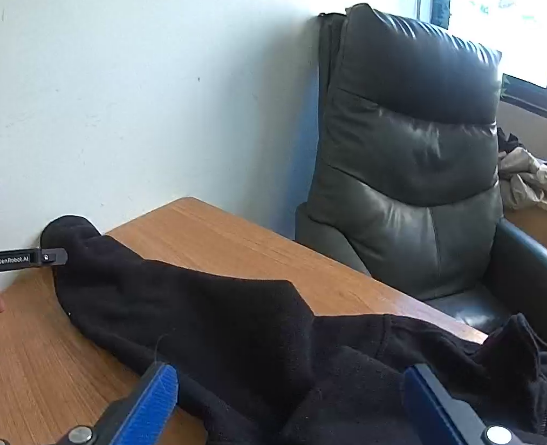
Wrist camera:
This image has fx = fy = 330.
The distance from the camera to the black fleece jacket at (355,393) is 24.1 cm.
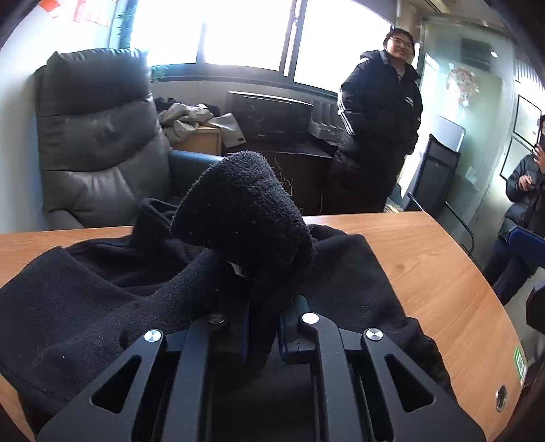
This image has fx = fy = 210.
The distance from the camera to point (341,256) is 28.5 cm.
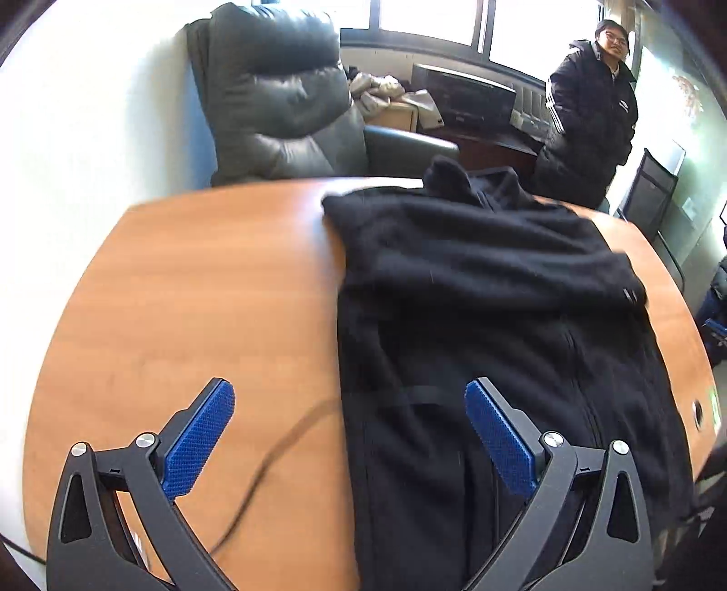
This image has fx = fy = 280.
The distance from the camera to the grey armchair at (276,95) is 62.7 cm.
